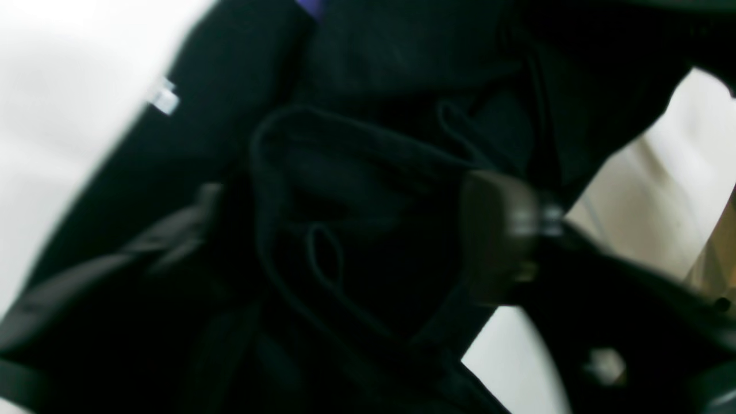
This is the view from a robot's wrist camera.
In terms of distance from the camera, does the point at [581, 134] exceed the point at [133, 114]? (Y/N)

Y

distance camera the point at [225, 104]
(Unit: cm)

about 12cm

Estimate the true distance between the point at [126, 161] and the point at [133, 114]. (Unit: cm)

about 2cm

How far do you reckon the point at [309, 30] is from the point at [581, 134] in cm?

about 14cm

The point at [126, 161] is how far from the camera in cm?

about 12cm

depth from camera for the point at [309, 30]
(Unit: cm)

about 13cm

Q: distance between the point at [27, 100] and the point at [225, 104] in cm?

about 6cm

